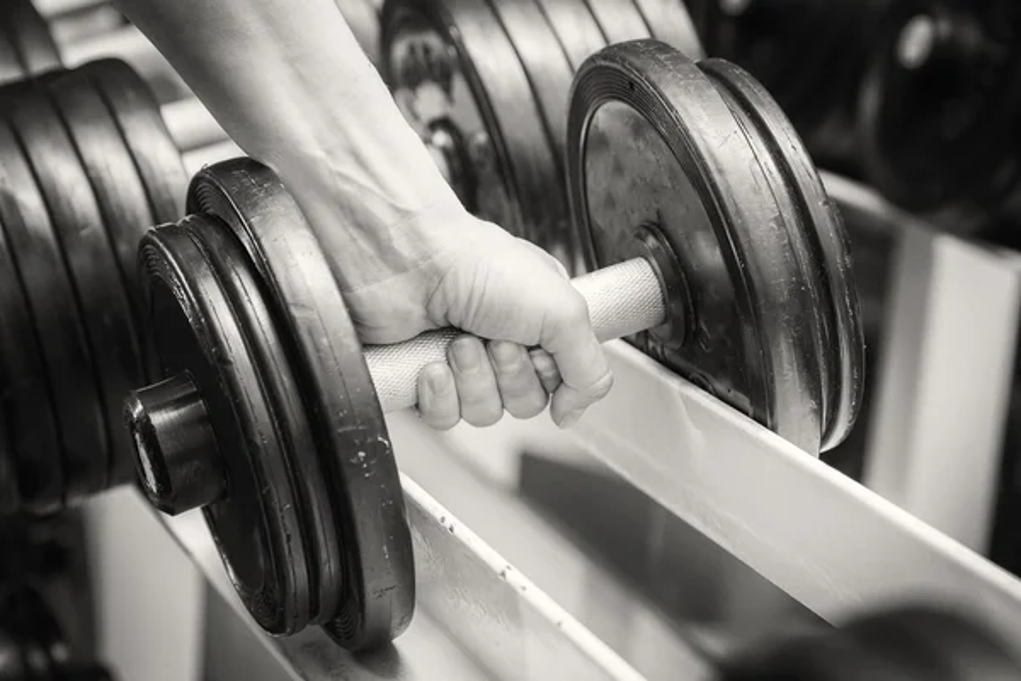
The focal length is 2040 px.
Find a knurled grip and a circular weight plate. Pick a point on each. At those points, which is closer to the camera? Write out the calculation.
Knurled grip: at (608, 315), depth: about 89.4 cm
Circular weight plate: at (325, 397), depth: about 75.8 cm
Compare the depths: 75.8 < 89.4
Closer to the camera: circular weight plate
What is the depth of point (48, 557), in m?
1.15
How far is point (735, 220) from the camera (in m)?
0.84
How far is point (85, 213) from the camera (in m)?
0.96
